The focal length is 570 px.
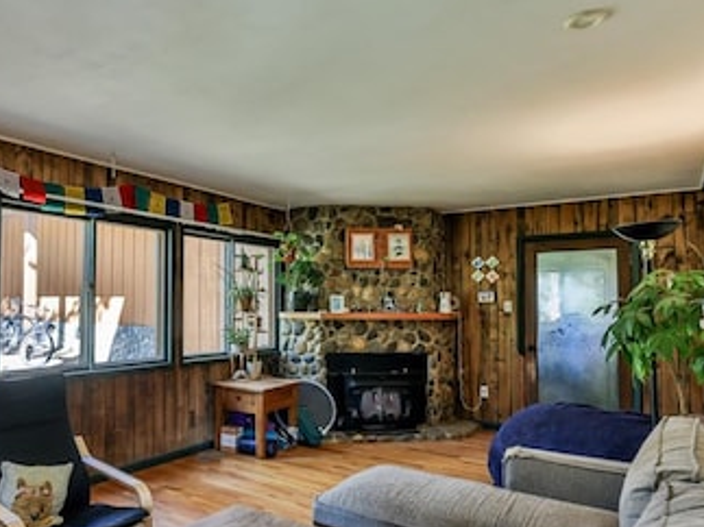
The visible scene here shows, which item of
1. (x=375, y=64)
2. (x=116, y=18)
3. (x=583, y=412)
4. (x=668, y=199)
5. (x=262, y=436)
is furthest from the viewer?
(x=668, y=199)

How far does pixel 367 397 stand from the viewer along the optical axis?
5824mm

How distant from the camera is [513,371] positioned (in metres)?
6.47

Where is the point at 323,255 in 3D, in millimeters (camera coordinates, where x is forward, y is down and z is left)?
(6046, -56, 342)

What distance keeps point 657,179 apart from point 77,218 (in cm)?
473

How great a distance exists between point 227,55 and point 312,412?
11.8 feet

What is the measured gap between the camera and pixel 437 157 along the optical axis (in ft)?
14.7

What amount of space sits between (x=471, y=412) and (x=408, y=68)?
4681 millimetres

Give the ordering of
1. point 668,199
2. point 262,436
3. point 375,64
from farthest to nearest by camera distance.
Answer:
point 668,199 > point 262,436 > point 375,64

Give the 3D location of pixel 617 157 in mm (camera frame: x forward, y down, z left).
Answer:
(4792, -704, -1803)

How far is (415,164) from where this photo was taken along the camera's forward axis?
4628mm

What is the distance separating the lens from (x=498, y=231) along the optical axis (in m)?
6.69

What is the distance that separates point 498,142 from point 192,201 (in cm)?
233

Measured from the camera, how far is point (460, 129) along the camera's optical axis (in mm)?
3827

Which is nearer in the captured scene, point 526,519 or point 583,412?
point 526,519

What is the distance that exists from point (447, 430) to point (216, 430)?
2.41 meters

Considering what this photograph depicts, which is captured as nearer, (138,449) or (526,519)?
(526,519)

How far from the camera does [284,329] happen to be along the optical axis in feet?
19.5

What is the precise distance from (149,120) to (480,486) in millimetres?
2537

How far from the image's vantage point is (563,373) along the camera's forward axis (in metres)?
6.28

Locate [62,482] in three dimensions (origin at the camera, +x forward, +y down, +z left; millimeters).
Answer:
(2260, 977, 1290)

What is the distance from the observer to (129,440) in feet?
13.0
